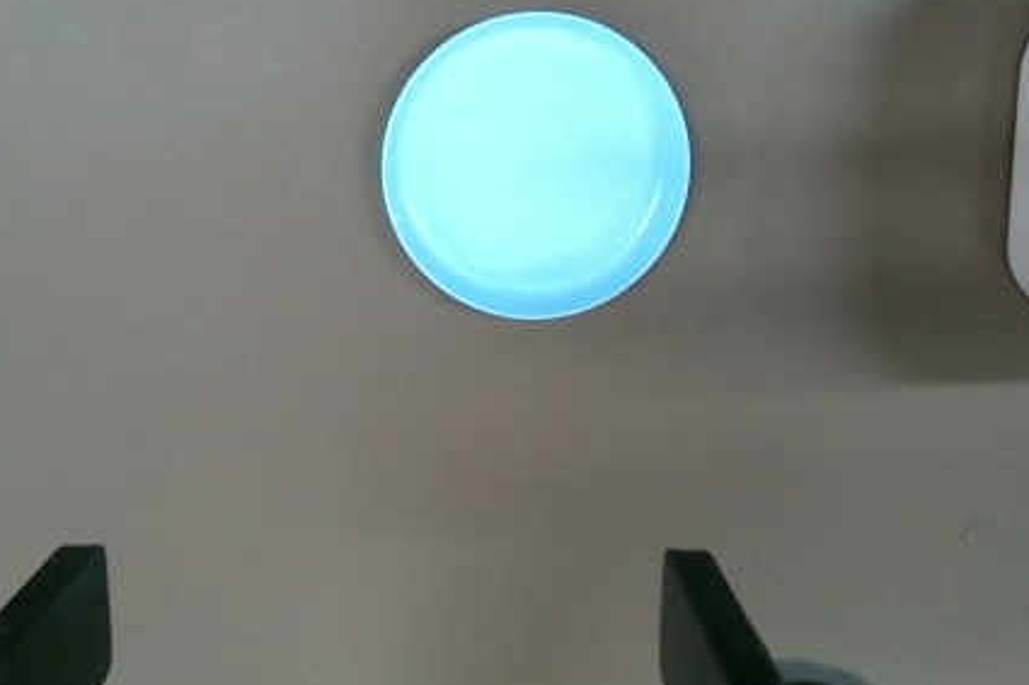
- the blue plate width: 186 millimetres
